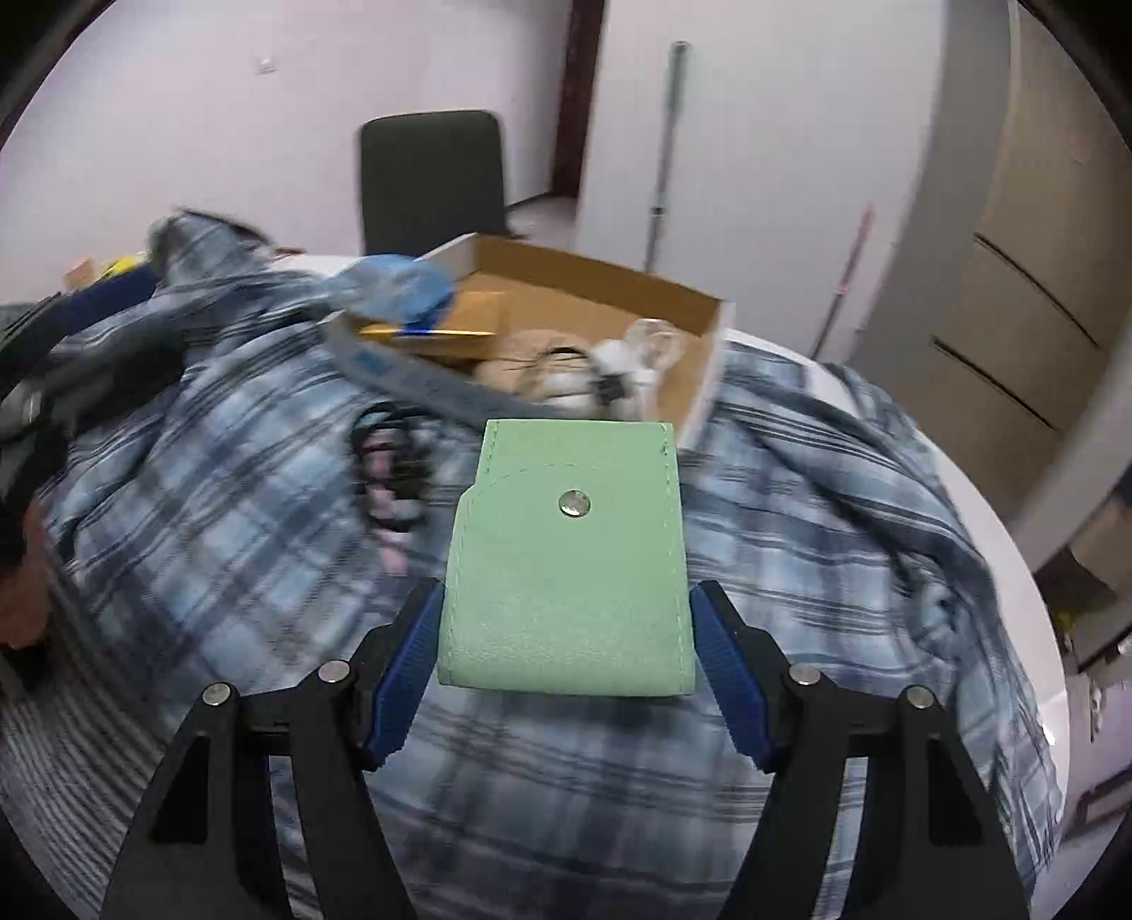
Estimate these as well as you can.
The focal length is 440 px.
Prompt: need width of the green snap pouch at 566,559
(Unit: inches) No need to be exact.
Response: ~3 inches

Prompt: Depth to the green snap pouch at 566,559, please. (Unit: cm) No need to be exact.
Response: ~12 centimeters

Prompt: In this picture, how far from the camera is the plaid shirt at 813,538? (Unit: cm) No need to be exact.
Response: ~22 centimeters

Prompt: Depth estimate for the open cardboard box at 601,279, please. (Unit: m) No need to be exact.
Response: ~0.34 meters

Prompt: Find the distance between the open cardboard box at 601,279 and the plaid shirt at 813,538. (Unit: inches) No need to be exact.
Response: ~10 inches

